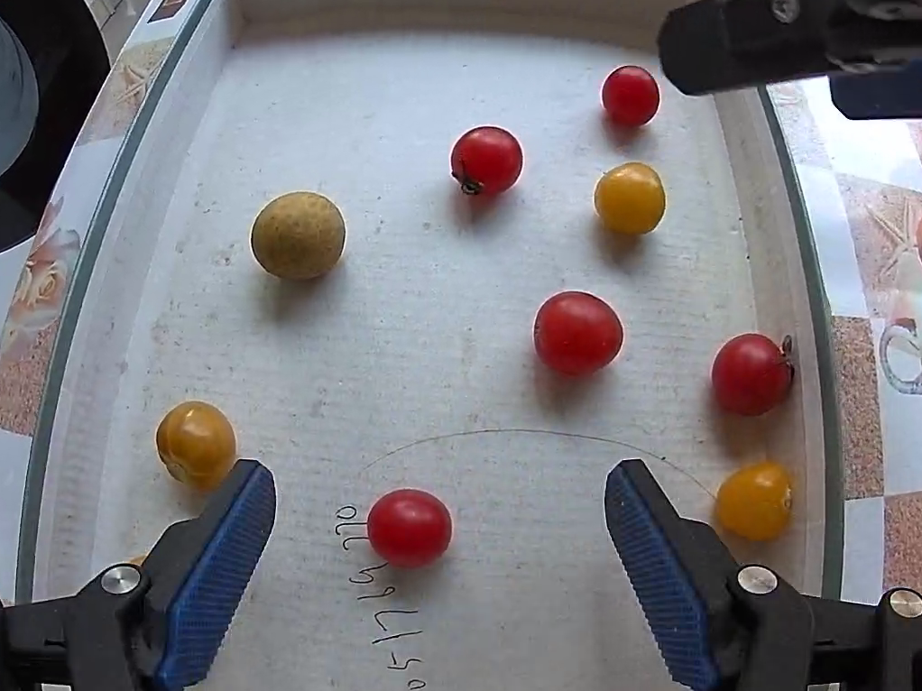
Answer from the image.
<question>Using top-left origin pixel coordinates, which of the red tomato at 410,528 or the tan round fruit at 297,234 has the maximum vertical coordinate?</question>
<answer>the red tomato</answer>
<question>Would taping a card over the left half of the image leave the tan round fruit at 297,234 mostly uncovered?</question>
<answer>no</answer>
